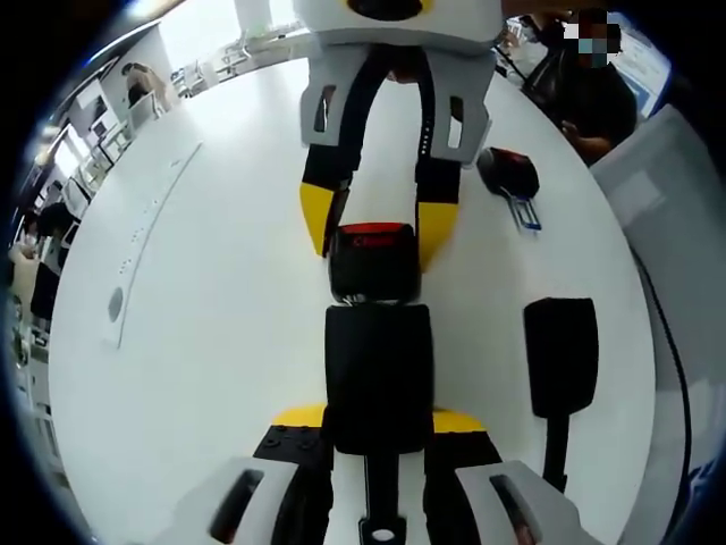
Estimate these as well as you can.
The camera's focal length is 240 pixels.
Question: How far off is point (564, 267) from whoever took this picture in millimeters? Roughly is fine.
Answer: 152 millimeters

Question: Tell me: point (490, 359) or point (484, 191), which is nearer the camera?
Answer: Point (490, 359)

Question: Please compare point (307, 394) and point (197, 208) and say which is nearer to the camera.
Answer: Point (307, 394)

